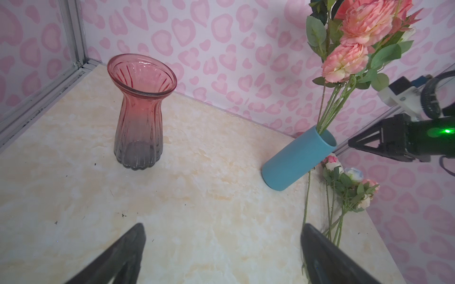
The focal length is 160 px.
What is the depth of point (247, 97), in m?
0.659
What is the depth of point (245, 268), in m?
0.345
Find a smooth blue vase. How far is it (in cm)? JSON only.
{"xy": [311, 146], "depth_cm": 39.3}
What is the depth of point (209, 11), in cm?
46.3
